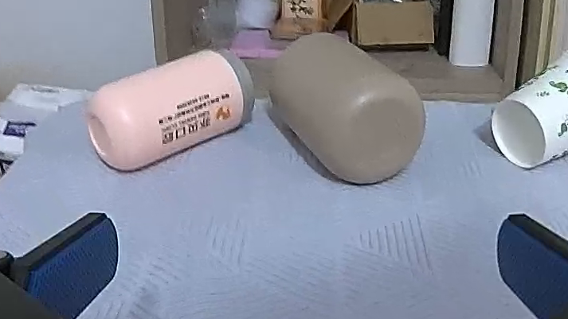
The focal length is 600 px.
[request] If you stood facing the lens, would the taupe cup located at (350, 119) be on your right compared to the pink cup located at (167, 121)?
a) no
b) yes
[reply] a)
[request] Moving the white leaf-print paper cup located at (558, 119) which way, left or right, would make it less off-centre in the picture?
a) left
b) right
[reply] a)
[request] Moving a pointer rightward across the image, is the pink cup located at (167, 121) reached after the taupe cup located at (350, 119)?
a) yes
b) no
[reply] b)
